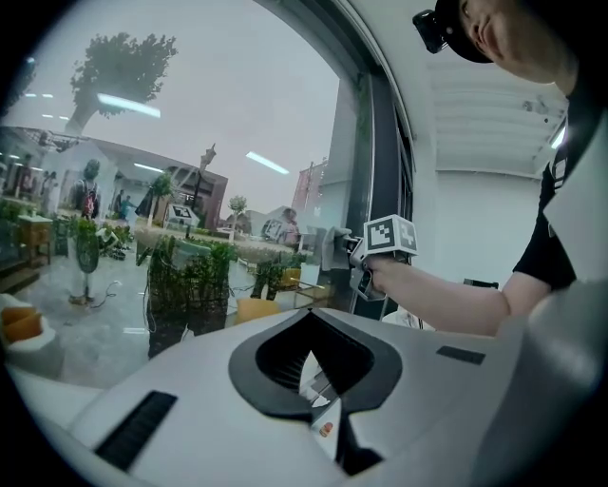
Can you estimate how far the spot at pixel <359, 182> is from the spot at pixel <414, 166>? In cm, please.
Approximately 106.8cm
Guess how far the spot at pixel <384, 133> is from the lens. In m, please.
Approximately 0.590m
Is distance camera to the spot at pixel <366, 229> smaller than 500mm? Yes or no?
Yes
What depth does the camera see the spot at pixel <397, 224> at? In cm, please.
Approximately 22.1cm
